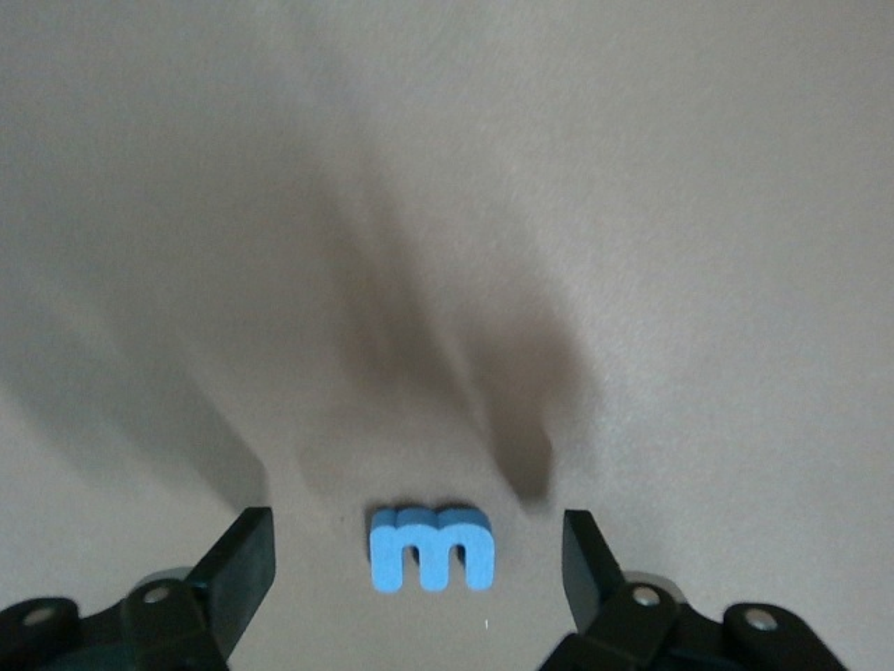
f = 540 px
Move the end effector until it points at the blue foam letter located at x=433, y=531 — how far in each direction, sideways and vertical? -> The move is 0.5 cm to the right and 1.0 cm up.
what is distance of the blue foam letter located at x=433, y=531 to the camera -> Roughly 15.2 cm.
